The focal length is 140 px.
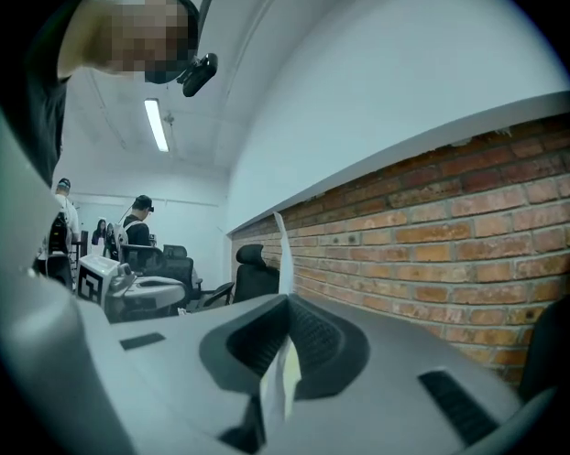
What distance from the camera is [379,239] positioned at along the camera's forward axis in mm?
432

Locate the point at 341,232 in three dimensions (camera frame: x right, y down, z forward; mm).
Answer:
(250, 25, 587)

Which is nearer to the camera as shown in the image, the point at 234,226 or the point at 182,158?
the point at 234,226

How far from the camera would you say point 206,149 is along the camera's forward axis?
8.587 ft

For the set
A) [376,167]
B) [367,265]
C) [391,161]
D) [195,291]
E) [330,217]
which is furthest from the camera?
[195,291]

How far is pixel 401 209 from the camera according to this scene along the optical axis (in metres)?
0.370

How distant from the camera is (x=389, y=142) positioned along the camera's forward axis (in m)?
0.281

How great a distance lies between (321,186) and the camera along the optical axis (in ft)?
1.871

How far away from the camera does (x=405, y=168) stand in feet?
1.152

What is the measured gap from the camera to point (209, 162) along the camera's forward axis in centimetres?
311.4

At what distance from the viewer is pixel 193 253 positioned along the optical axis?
286.0 cm

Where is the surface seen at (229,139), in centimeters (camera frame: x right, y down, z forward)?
(-111.4, -175.9, 238.0)

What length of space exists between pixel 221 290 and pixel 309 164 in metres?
1.823

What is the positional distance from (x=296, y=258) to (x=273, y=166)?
0.661 m

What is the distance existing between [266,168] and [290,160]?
38.3cm

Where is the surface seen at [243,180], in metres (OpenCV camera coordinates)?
(-0.577, -0.645, 1.808)

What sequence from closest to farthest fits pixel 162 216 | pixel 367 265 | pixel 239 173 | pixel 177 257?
pixel 367 265 < pixel 177 257 < pixel 239 173 < pixel 162 216

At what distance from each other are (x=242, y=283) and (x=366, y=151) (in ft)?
4.291

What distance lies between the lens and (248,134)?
6.260 ft

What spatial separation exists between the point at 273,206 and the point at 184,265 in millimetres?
1522

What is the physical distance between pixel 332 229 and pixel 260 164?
932 millimetres

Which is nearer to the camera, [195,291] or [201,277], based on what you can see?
[195,291]

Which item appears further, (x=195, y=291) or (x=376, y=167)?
(x=195, y=291)
